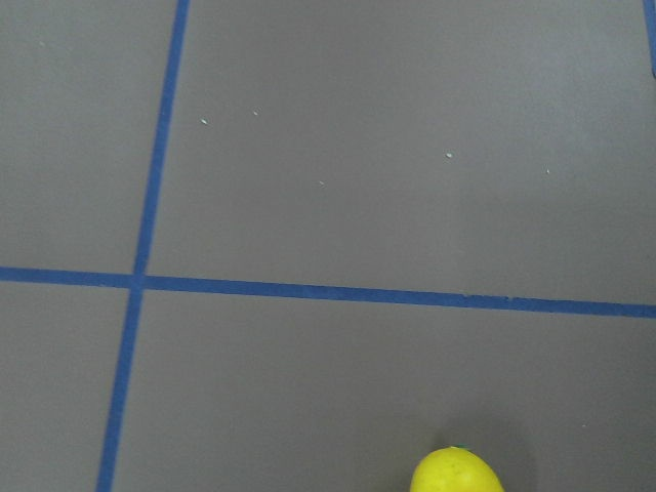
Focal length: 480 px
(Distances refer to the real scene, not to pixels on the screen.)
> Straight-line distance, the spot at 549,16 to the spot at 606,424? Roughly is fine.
0.33 meters.
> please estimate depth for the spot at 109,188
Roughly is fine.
0.35 meters.
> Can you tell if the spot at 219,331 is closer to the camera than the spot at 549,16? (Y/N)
Y.
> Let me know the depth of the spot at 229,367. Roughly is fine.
0.33 meters.
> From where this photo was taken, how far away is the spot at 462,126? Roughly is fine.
0.38 meters.
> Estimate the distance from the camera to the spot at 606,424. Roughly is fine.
0.33 meters.
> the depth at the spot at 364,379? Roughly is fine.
0.33 meters.
